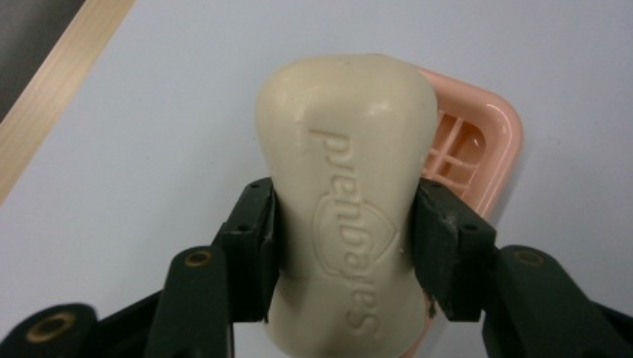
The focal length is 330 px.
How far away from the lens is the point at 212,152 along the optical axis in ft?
0.641

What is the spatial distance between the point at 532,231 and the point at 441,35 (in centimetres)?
11.0

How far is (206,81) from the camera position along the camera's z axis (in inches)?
8.33

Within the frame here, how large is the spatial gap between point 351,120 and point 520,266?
44mm

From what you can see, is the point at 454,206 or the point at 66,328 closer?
the point at 66,328

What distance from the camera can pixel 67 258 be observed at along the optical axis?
0.204m

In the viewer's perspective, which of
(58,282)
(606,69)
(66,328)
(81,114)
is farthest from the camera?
(81,114)

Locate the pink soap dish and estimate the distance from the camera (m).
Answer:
(478, 140), 0.139 m

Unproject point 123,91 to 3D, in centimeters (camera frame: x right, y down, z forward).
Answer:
(-13.8, -6.3, 23.0)

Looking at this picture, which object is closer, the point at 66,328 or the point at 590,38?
the point at 66,328

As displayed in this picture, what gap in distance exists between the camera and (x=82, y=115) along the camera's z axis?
0.767ft

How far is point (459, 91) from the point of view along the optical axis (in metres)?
0.135

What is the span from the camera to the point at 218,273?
0.062 metres

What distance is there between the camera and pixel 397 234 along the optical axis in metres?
0.079

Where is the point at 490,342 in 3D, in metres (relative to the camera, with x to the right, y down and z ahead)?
(0.036, 0.034, 0.067)

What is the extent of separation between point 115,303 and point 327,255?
170 mm

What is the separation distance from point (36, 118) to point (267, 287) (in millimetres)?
292

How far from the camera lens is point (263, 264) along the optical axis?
7.1cm
